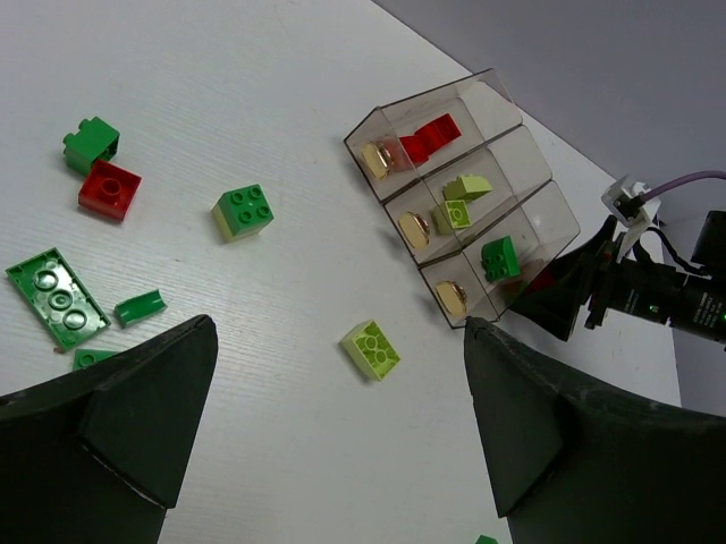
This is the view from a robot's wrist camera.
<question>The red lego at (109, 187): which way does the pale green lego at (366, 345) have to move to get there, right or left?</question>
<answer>left</answer>
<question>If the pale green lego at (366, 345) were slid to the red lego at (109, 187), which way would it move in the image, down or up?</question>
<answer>up</answer>
